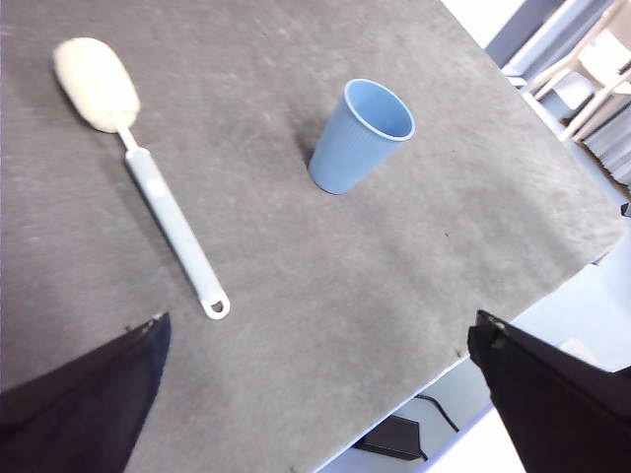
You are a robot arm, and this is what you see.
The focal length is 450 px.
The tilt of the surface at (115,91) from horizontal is 33 deg.
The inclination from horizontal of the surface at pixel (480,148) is 0 deg.
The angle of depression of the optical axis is 46 deg.
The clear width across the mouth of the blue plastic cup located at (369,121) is 8.0 centimeters.
